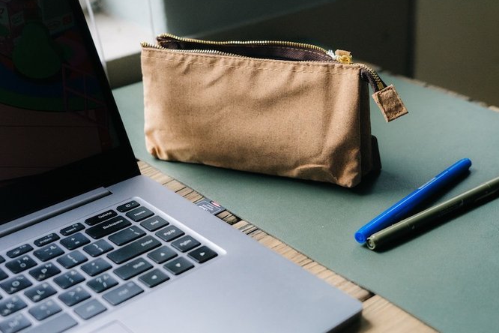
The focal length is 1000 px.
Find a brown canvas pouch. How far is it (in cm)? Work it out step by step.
Location: (263, 109)
Opposite edges: (144, 91), (402, 113)
Size in the image = sqrt((402 - 144)^2 + (113 - 91)^2) = 259 px
Physical size ≈ 21.3 cm
Depth = focal length * physical size / size in the image = 1000 * 21.3 / 259 = 82.2 cm
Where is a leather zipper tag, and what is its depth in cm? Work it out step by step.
Location: (389, 103)
Opposite edges: (381, 90), (398, 117)
Size in the image = sqrt((398 - 381)^2 + (117 - 90)^2) = 32 px
Physical size ≈ 2.5 cm
Depth = focal length * physical size / size in the image = 1000 * 2.5 / 32 = 78.1 cm
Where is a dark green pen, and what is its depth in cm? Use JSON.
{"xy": [438, 211], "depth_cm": 75.8}
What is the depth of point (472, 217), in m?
0.767
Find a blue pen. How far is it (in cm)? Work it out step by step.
Location: (412, 200)
Opposite edges: (357, 239), (469, 161)
Size in the image = sqrt((469 - 357)^2 + (239 - 161)^2) = 136 px
Physical size ≈ 10.6 cm
Depth = focal length * physical size / size in the image = 1000 * 10.6 / 136 = 77.9 cm
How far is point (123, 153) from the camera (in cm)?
78.0
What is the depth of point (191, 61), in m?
0.825
